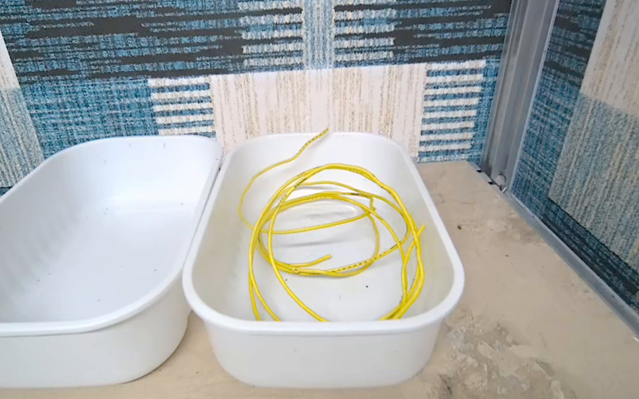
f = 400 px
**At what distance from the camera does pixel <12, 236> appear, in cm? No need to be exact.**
30 centimeters from the camera.

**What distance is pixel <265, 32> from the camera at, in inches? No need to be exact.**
Maybe 18 inches.

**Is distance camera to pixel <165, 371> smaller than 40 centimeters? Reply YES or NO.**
YES

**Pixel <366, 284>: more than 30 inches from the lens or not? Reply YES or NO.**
NO

